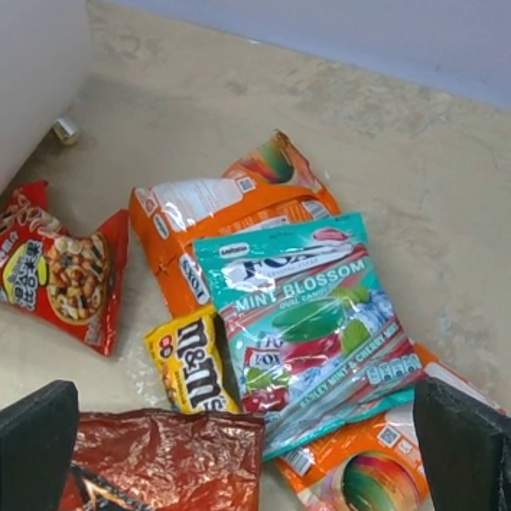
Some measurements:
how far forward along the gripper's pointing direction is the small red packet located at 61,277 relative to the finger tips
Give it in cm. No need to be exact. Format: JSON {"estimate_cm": 21}
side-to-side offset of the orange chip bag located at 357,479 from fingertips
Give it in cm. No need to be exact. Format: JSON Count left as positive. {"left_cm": -7}
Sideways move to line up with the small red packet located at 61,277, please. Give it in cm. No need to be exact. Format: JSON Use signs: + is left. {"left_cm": 14}
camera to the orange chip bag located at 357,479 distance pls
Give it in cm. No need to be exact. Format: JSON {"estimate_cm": 38}
